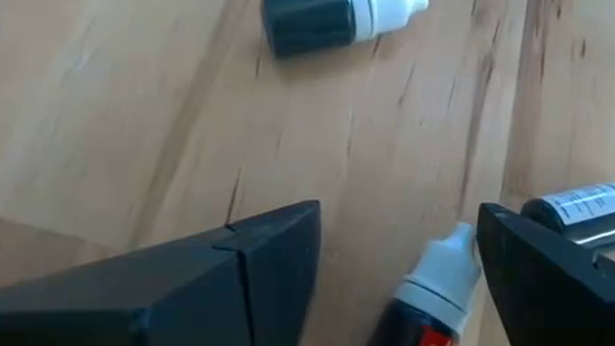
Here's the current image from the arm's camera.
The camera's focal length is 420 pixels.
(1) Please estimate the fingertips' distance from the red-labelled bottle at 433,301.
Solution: 2.2 cm
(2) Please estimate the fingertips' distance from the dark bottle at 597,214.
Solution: 4.8 cm
